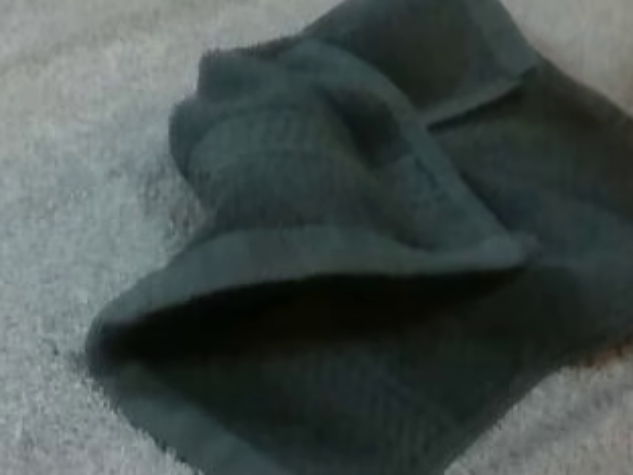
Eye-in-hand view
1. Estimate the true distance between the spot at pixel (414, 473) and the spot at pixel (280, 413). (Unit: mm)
46
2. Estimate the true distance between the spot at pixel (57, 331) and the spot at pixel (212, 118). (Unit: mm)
104
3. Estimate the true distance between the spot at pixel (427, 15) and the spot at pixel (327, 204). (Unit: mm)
115
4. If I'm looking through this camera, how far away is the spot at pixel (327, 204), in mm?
445
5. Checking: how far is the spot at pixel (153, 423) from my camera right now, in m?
0.381
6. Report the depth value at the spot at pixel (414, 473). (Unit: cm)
38.3
